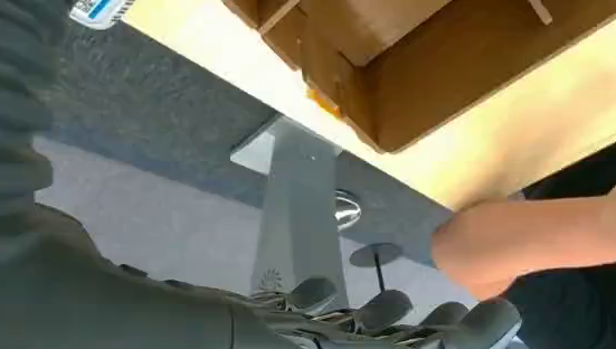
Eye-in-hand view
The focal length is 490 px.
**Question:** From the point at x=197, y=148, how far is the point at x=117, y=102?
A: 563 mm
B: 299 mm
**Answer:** B: 299 mm

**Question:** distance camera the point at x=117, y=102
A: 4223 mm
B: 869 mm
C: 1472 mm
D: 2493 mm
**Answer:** C: 1472 mm

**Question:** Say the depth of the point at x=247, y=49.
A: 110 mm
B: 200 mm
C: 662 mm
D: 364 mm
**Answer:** D: 364 mm

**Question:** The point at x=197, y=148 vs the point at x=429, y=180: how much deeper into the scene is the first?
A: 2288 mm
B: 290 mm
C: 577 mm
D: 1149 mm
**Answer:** D: 1149 mm

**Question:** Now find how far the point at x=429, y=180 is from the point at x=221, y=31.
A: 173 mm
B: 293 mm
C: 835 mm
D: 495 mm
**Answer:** B: 293 mm

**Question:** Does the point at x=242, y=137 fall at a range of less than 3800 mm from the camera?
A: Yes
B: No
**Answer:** A: Yes

